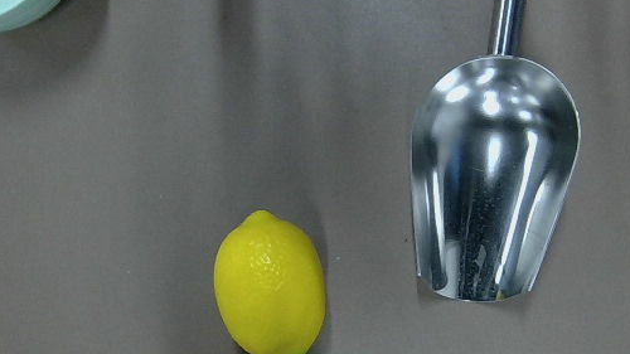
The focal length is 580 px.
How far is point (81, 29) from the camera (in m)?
0.40
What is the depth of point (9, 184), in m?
0.40
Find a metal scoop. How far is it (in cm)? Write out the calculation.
Location: (493, 193)
Opposite edges: (415, 121), (578, 121)
Size in the image = 578 - 415 = 163 px
True size ≈ 9.3 cm
Distance = focal length · true size / size in the image = 580 · 9.3 / 163 = 33.1 cm
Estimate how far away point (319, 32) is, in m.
0.39
